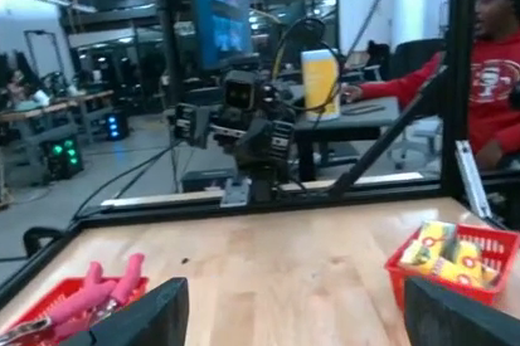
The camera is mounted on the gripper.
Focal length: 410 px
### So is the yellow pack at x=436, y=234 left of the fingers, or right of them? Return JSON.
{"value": "right"}

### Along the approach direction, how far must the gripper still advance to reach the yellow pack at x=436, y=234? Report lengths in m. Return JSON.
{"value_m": 0.332}

